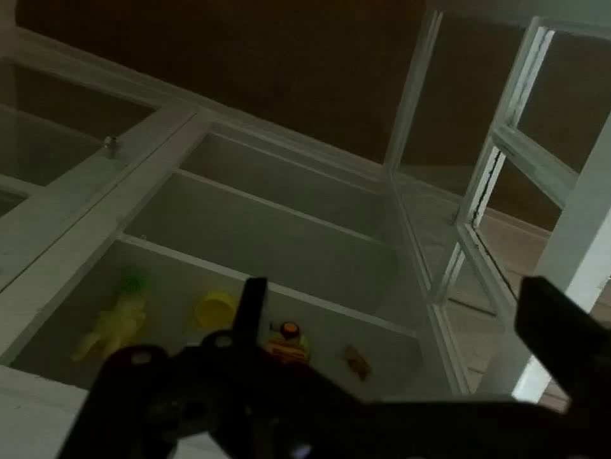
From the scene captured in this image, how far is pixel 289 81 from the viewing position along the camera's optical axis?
4.137 ft

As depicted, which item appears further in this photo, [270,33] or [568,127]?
[270,33]

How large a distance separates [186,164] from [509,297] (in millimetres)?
910

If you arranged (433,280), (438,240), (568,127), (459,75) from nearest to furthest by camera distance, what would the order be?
(568,127)
(433,280)
(438,240)
(459,75)

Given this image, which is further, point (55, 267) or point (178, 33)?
point (178, 33)

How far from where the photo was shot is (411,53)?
1198 mm

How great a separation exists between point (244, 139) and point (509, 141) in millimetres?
808

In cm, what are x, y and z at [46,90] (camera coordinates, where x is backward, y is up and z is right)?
(-102.8, 30.5, -56.9)

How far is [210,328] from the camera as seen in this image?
693 millimetres

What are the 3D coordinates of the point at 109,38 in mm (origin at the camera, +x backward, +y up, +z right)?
(-1239, 505, -517)

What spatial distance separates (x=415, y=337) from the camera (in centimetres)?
73.3

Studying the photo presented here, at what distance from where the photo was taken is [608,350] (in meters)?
0.11

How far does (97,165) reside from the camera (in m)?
0.74

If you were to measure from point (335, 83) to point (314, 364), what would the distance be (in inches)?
30.93

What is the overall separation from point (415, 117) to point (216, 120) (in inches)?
19.88

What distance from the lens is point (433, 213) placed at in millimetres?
994

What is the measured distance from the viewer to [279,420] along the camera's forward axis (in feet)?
0.29

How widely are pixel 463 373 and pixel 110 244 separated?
0.48 metres

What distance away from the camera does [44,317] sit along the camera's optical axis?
0.48 m

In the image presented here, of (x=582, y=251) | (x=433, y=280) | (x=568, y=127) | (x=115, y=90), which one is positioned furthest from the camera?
(x=115, y=90)

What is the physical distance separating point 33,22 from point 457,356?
4.309 ft

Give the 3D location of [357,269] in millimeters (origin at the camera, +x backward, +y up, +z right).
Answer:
(-1009, -87, 112)

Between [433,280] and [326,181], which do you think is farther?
[326,181]
